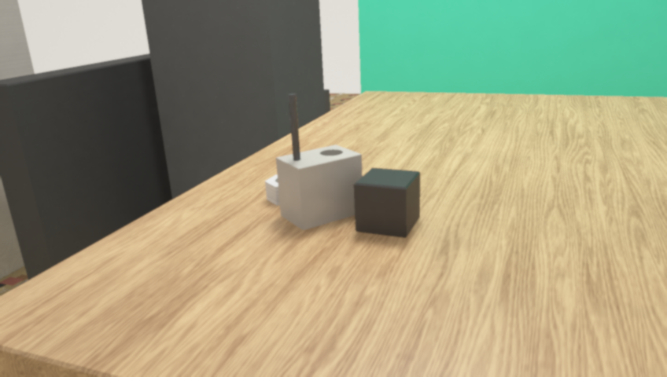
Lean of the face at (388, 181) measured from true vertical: 89 degrees
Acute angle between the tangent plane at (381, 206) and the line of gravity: 0 degrees
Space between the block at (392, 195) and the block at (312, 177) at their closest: 9mm
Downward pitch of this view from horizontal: 20 degrees
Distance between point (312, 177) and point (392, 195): 74mm
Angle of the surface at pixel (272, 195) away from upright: 0 degrees
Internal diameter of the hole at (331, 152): 22mm
